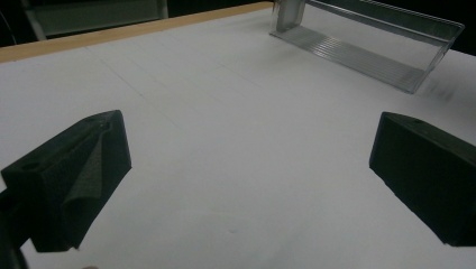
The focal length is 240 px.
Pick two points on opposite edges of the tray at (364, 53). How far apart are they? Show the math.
Real size: about 25.4 cm
Edges: (271, 14), (440, 60)
Size in pixels = sqrt((440 - 271)^2 + (60 - 14)^2) = 175 px
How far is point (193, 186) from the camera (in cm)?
18.7
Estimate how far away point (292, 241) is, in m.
0.162
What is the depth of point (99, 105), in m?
0.249
